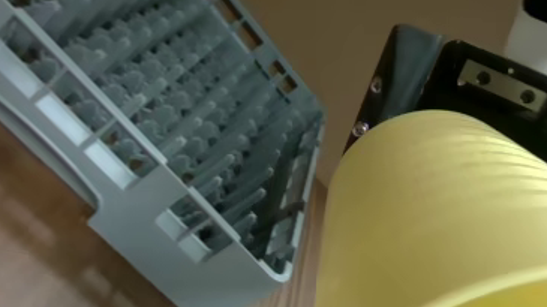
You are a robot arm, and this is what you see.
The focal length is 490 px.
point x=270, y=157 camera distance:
67.5 centimetres
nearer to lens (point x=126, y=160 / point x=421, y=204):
point x=421, y=204
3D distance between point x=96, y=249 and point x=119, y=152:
9.1 centimetres
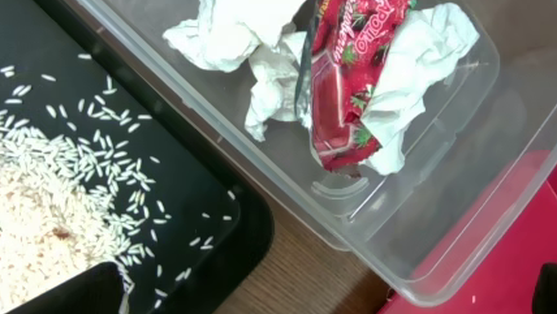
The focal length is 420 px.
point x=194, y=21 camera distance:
22.2 centimetres
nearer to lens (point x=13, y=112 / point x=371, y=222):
point x=13, y=112
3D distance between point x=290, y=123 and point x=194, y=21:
8.3 centimetres
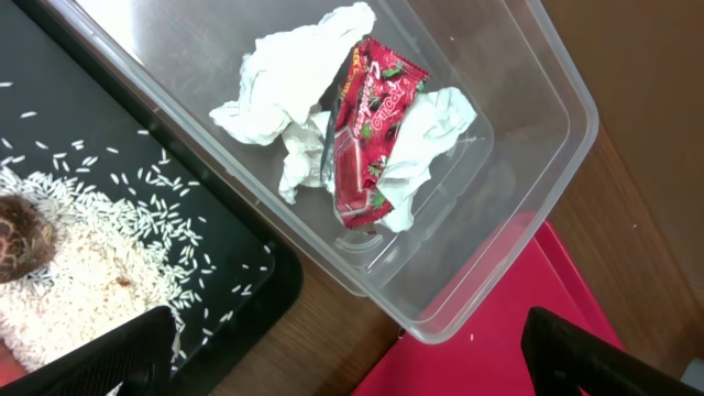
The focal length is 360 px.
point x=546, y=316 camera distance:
8.6 centimetres
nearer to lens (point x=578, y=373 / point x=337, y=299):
point x=578, y=373
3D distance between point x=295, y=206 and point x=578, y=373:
20.9 centimetres
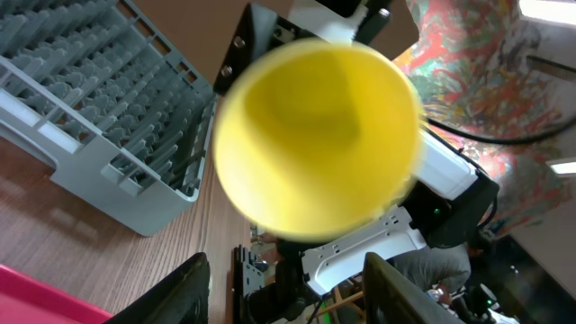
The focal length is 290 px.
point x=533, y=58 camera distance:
237.0 centimetres
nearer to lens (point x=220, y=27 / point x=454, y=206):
point x=454, y=206
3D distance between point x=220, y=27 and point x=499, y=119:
279.6 centimetres
